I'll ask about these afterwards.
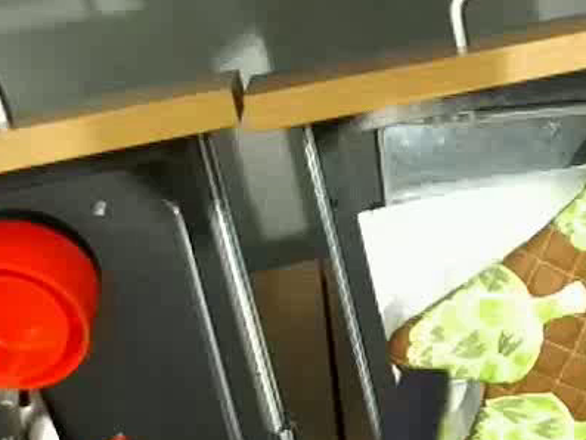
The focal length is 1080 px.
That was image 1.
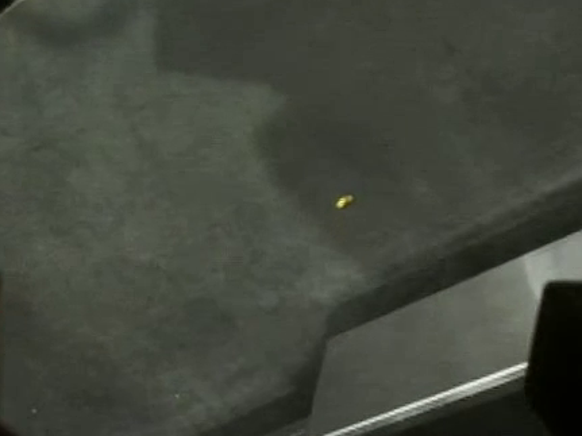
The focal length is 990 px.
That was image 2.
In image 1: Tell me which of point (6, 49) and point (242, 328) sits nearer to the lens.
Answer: Point (242, 328).
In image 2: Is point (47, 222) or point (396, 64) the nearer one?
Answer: Point (396, 64).
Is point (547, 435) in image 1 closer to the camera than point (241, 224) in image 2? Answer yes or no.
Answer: No.
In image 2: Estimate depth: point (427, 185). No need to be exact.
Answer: About 357 mm.
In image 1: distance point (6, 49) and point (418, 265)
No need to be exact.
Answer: About 699 mm.
